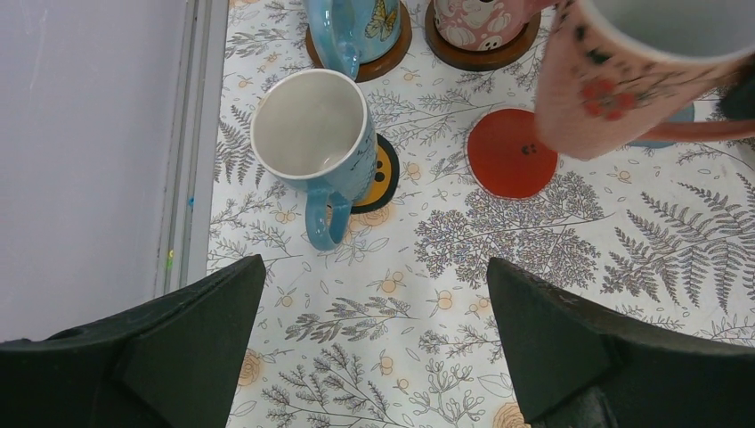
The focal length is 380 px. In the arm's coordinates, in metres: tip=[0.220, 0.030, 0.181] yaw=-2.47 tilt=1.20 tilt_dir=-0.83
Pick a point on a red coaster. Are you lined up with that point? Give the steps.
Red coaster: at (512, 162)
Spot straight below the gripper: (412, 306)
Gap right in the picture ≈ 0.090 m
Gap up in the picture ≈ 0.120 m
Picture right, in the arm's axes = (cos(yaw), sin(yaw)) = (cos(-2.47), sin(-2.47)) = (-0.783, -0.622)
Picture up, in the arm's axes = (-sin(yaw), cos(yaw)) = (0.622, -0.783)
Move = gap right * picture right + gap up * picture up = 0.090 * (-0.783, -0.622) + 0.120 * (0.622, -0.783) = (0.004, -0.150) m
Target = tip + move = (0.220, 0.030) + (0.004, -0.150) = (0.224, -0.120) m
Distance to move = sqrt(0.004^2 + (-0.150)^2) = 0.150 m
Lined up (within 0.02 m)? 0.150 >= 0.02, so no
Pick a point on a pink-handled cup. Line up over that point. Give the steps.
Pink-handled cup: at (640, 53)
Spot straight below the gripper: (412, 306)
Gap right in the picture ≈ 0.106 m
Gap up in the picture ≈ 0.078 m
Picture right, in the arm's axes = (cos(yaw), sin(yaw)) = (cos(-2.47), sin(-2.47)) = (-0.783, -0.622)
Picture up, in the arm's axes = (-sin(yaw), cos(yaw)) = (0.622, -0.783)
Move = gap right * picture right + gap up * picture up = 0.106 * (-0.783, -0.622) + 0.078 * (0.622, -0.783) = (-0.034, -0.127) m
Target = tip + move = (0.220, 0.030) + (-0.034, -0.127) = (0.186, -0.097) m
Distance to move = sqrt((-0.034)^2 + (-0.127)^2) = 0.131 m
Already lined up (within 0.02 m)? 0.131 >= 0.02, so no
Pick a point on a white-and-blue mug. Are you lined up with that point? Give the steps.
White-and-blue mug: at (312, 129)
Spot straight below the gripper: (412, 306)
Gap right in the picture ≈ -0.075 m
Gap up in the picture ≈ 0.140 m
Picture right, in the arm's axes = (cos(yaw), sin(yaw)) = (cos(-2.47), sin(-2.47)) = (-0.783, -0.622)
Picture up, in the arm's axes = (-sin(yaw), cos(yaw)) = (0.622, -0.783)
Move = gap right * picture right + gap up * picture up = -0.075 * (-0.783, -0.622) + 0.140 * (0.622, -0.783) = (0.146, -0.063) m
Target = tip + move = (0.220, 0.030) + (0.146, -0.063) = (0.366, -0.033) m
Distance to move = sqrt(0.146^2 + (-0.063)^2) = 0.159 m
Lined up (within 0.02 m)? 0.159 >= 0.02, so no
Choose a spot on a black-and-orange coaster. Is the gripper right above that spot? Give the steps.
Black-and-orange coaster: at (378, 198)
Spot straight below the gripper: (412, 306)
Gap right in the picture ≈ -0.027 m
Gap up in the picture ≈ 0.094 m
Picture right, in the arm's axes = (cos(yaw), sin(yaw)) = (cos(-2.47), sin(-2.47)) = (-0.783, -0.622)
Picture up, in the arm's axes = (-sin(yaw), cos(yaw)) = (0.622, -0.783)
Move = gap right * picture right + gap up * picture up = -0.027 * (-0.783, -0.622) + 0.094 * (0.622, -0.783) = (0.080, -0.057) m
Target = tip + move = (0.220, 0.030) + (0.080, -0.057) = (0.300, -0.027) m
Distance to move = sqrt(0.080^2 + (-0.057)^2) = 0.098 m
Lined up (within 0.02 m)? 0.098 >= 0.02, so no
